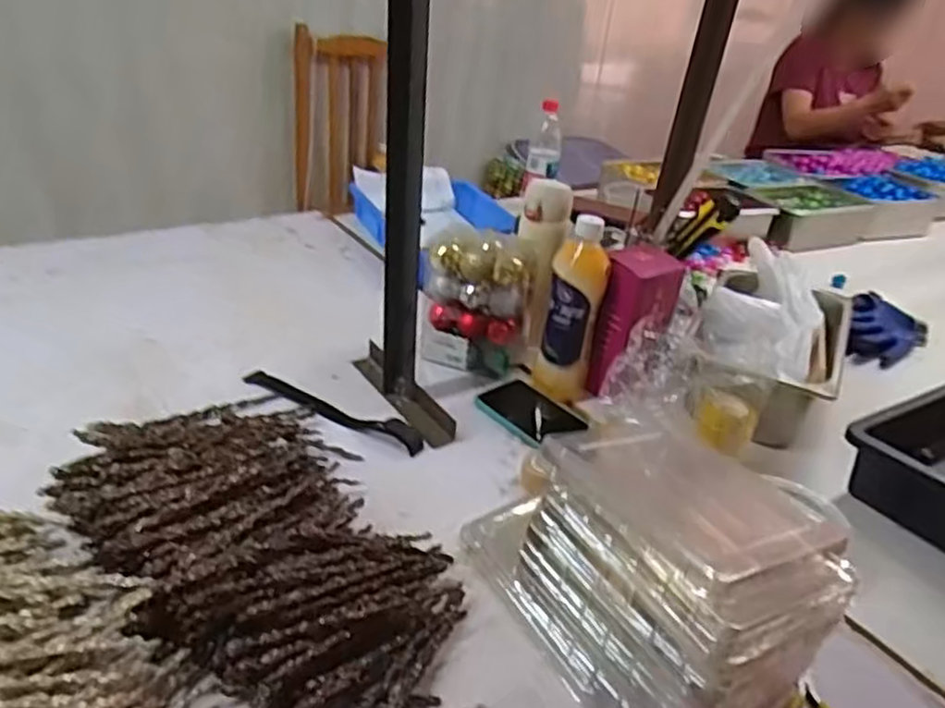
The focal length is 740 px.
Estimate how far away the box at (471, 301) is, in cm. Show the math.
Opposite edges: (479, 228), (479, 373)
Real span ≈ 17.8 cm
Span in pixels = 373 − 228 = 145 px
Distance from the camera = focal length × real span / span in pixels = 740 × 17.8 / 145 = 90.8 cm
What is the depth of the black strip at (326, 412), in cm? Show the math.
Opposite edges: (250, 373), (423, 448)
Real span ≈ 20.9 cm
Span in pixels = √((423 − 250)² + (448 − 373)²) = 189 px
Distance from the camera = focal length × real span / span in pixels = 740 × 20.9 / 189 = 81.8 cm
